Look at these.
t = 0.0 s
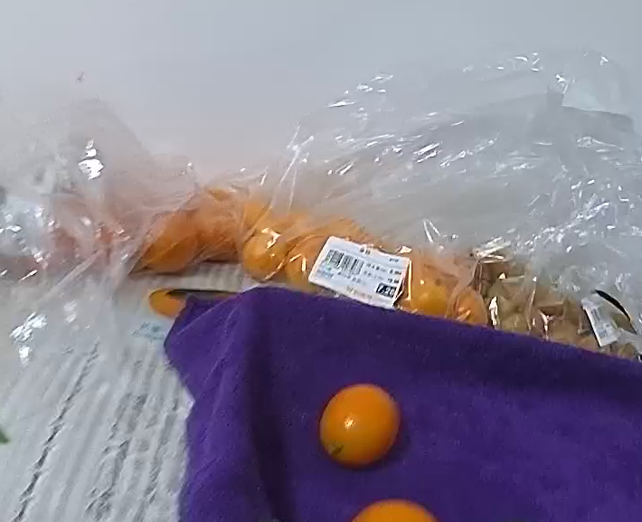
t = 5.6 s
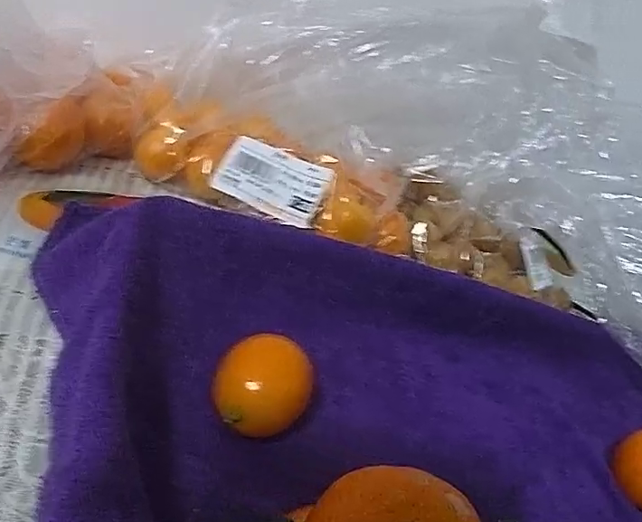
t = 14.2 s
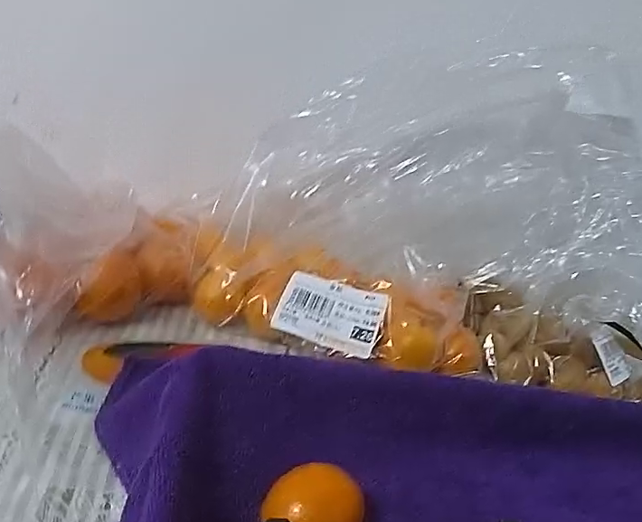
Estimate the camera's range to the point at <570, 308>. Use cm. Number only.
31.1
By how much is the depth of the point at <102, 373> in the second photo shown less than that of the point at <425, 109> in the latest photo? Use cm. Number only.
20.7
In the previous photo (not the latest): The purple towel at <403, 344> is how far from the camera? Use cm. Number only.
25.6
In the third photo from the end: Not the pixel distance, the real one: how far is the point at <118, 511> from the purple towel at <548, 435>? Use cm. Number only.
21.5
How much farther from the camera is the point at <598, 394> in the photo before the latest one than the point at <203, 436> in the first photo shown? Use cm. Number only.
10.4
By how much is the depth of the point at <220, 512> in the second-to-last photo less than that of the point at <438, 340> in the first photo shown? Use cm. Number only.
13.5
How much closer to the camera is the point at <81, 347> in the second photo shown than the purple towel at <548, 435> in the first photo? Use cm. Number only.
11.6
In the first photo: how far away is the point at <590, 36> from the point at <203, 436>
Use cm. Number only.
41.0
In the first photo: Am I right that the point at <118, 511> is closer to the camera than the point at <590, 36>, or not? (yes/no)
Yes.
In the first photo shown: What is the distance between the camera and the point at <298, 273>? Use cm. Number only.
35.9
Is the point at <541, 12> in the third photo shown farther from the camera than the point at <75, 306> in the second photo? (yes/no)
Yes.
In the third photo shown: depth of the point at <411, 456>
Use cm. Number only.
22.3
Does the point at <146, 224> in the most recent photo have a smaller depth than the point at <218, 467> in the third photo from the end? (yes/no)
No.
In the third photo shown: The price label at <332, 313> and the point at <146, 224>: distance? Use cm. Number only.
13.0
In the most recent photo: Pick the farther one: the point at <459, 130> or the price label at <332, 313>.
point at <459, 130>
